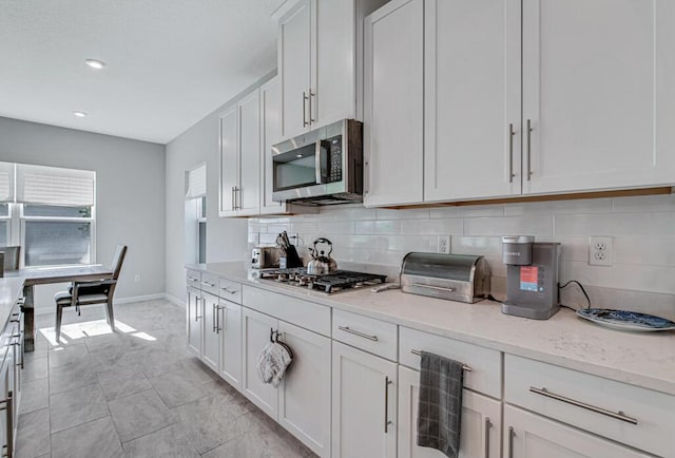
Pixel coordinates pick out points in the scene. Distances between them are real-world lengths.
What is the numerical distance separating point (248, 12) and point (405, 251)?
6.50 ft

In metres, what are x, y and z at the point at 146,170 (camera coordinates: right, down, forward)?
(-3.33, -1.02, 5.71)

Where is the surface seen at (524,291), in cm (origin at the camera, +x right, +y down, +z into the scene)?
(76, 25, 133)

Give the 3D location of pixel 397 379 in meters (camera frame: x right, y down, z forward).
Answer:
(0.24, 0.61, 1.33)

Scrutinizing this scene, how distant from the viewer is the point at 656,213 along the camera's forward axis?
1232mm

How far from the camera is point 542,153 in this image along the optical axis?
1.23m

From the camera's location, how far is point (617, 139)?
108 cm

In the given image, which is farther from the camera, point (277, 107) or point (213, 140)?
point (213, 140)

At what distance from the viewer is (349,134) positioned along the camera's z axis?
180cm

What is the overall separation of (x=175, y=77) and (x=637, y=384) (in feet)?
12.8

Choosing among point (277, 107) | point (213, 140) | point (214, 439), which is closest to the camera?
point (214, 439)

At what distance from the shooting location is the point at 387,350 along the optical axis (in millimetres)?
1358

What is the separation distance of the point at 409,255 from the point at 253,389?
1.39 meters

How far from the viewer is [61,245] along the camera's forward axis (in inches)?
196

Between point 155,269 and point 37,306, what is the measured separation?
1.59m

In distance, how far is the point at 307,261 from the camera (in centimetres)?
276

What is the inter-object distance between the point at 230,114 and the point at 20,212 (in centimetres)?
385

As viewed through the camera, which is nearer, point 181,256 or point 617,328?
point 617,328

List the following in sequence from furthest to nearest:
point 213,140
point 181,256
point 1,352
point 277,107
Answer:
point 181,256 → point 213,140 → point 277,107 → point 1,352

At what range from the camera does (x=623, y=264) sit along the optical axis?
1.30m

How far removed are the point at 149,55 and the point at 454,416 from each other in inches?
134

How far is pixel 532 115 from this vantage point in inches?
49.0
